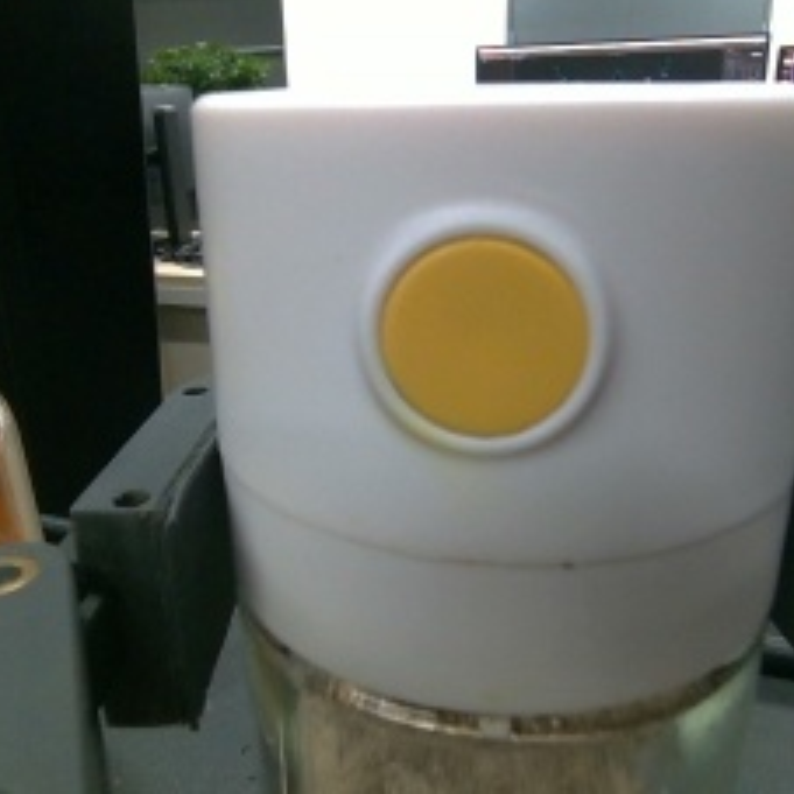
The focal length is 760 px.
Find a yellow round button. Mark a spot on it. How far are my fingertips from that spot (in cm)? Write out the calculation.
Where the fingertips would meet: at (479, 418), depth ≈ 11.2 cm
Yellow round button: at (484, 323), depth ≈ 5.9 cm
Forward = object depth - fingertip depth = 5.9 - 11.2 = -5.3 cm
Right of the fingertips ≈ -0.4 cm
Down from the fingertips ≈ -1.0 cm
Total distance = sqrt(forward^2 + right^2 + down^2) = sqrt((-5.3)^2 + (-0.4)^2 + (-1.0)^2) = 5.4 cm
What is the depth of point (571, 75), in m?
1.674
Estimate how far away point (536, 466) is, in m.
0.062
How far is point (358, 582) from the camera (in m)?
0.069
